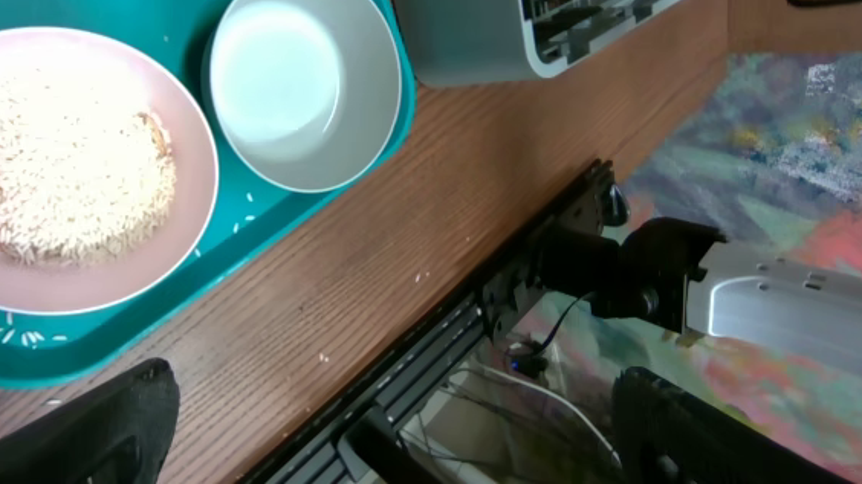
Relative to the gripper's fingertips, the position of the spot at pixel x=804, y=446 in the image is lower.
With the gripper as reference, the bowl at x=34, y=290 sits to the left.
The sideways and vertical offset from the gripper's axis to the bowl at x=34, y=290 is 6.3 inches left and 2.2 inches down.
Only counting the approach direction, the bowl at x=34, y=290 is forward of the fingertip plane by 4.3 inches.
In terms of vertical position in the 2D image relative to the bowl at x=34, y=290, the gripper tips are further down.
